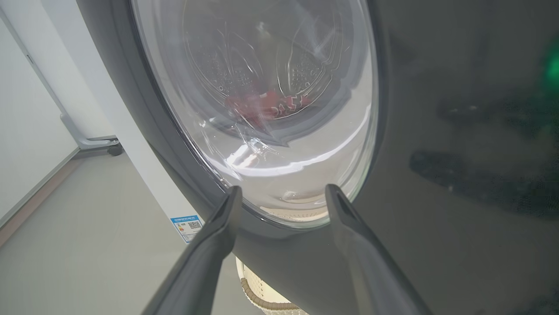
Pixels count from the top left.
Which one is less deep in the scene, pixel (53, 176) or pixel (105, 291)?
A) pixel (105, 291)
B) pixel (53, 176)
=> A
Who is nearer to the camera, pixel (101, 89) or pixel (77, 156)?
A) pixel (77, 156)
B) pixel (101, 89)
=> B
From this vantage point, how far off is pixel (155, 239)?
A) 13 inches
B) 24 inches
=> B
